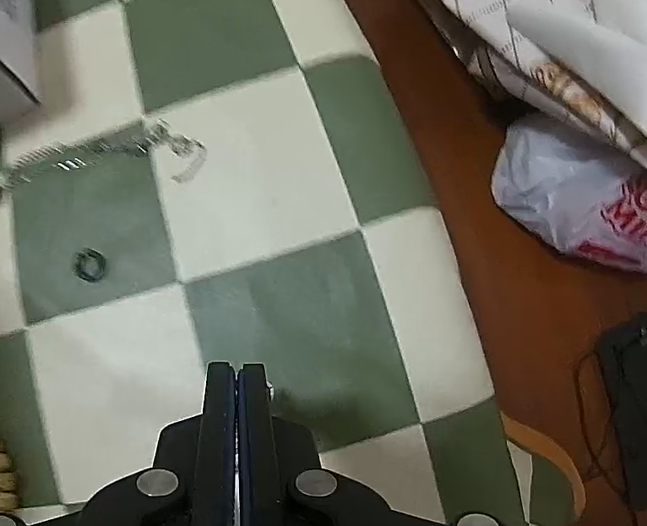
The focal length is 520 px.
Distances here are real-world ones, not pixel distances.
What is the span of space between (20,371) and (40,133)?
4.62 inches

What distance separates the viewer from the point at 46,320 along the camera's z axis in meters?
0.204

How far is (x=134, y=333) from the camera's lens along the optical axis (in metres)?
0.203

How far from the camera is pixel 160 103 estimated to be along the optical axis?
0.740 feet

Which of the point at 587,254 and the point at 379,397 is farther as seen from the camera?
the point at 587,254

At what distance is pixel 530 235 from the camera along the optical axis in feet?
2.183

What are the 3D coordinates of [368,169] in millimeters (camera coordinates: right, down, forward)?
(20, -39, 217)

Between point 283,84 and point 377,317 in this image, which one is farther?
point 283,84

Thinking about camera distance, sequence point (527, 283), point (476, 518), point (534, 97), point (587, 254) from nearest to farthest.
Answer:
point (476, 518) → point (534, 97) → point (587, 254) → point (527, 283)

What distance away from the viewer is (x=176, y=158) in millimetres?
219

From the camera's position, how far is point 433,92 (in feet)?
2.354

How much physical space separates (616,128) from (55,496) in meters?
0.540

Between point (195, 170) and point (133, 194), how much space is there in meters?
0.030

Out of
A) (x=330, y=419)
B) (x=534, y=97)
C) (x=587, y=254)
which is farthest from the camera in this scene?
(x=587, y=254)

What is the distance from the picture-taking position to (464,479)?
0.189 m

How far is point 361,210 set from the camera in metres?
0.213

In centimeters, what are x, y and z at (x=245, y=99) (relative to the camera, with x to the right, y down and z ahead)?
(-3.4, -7.4, 22.5)

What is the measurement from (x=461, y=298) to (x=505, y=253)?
1.610 ft

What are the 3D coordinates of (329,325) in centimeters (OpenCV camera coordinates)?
(0.3, 2.4, 20.3)

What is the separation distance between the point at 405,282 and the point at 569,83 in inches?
15.74

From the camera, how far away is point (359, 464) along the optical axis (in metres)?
0.191

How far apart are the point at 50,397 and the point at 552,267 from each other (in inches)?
24.71
